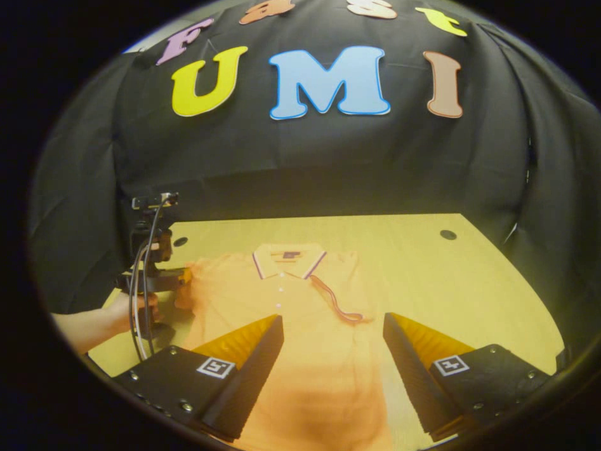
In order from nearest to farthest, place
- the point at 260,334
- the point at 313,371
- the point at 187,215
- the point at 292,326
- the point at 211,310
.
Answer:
the point at 260,334, the point at 313,371, the point at 292,326, the point at 211,310, the point at 187,215

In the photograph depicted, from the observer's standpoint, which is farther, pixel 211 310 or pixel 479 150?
pixel 479 150

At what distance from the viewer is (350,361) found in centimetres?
23.3

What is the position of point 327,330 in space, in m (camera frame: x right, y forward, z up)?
(0.037, 0.288, -0.194)

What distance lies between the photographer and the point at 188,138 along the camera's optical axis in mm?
561

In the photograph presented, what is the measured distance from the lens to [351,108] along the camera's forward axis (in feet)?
1.55

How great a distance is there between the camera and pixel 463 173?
0.50 meters

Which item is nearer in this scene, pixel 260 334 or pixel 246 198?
pixel 260 334

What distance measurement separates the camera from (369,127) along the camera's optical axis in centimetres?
49.2

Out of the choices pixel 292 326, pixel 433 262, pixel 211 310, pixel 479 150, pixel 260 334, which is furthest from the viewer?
pixel 479 150

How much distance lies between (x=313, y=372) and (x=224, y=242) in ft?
1.44

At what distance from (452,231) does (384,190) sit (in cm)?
25.8

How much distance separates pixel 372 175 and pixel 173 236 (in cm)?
68.9

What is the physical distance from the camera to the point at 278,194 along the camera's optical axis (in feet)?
2.03

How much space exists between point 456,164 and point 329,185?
439 millimetres

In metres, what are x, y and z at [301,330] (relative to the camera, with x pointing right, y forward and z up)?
(-0.005, 0.295, -0.196)

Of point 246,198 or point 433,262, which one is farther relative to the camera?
point 246,198

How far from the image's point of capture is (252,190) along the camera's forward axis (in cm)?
62.2

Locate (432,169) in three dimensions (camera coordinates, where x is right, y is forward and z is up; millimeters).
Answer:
(408, 519, 208)

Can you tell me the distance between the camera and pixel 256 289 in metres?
0.39

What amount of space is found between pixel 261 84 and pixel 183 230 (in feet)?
1.96

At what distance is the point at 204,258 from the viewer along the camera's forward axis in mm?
491

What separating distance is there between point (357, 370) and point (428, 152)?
655 mm
